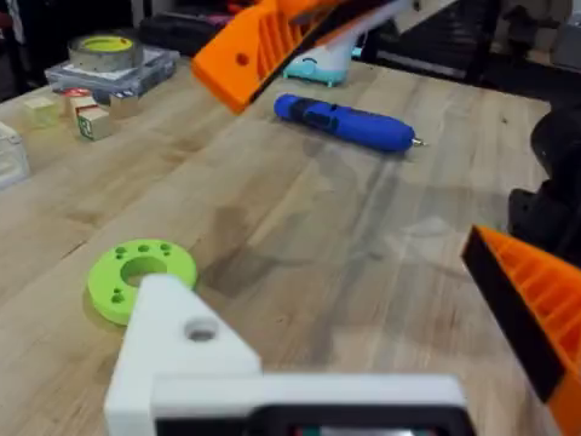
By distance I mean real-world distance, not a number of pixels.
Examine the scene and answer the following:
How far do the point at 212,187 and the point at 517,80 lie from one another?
3.994ft

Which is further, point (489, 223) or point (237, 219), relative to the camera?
point (489, 223)

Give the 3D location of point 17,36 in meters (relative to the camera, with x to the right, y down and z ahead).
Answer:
(-1.499, -0.994, 2.332)

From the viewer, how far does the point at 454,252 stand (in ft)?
1.528

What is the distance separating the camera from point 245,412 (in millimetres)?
98

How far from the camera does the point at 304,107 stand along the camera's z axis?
0.642 metres

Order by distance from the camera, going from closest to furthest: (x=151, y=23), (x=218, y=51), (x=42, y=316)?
(x=218, y=51) < (x=42, y=316) < (x=151, y=23)

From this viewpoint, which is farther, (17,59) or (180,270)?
(17,59)

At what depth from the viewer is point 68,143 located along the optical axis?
0.551 metres

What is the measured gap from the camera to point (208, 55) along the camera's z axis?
0.246 metres

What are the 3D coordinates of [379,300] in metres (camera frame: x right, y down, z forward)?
(0.078, 0.074, 0.397)

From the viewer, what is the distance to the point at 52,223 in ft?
1.396

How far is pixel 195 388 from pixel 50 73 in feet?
2.284

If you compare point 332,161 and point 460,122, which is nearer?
point 332,161

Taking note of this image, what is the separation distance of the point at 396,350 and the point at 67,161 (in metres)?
0.426

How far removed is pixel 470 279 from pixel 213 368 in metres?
0.377

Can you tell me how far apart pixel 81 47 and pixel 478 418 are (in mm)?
703

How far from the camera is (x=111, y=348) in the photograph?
321 millimetres

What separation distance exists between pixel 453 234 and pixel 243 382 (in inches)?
16.94

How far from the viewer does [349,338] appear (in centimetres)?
35.9

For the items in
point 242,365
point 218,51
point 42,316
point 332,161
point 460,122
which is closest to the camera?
point 242,365

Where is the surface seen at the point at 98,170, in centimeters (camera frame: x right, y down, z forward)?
(-22.8, -5.7, 51.0)

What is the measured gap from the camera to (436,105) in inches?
31.03
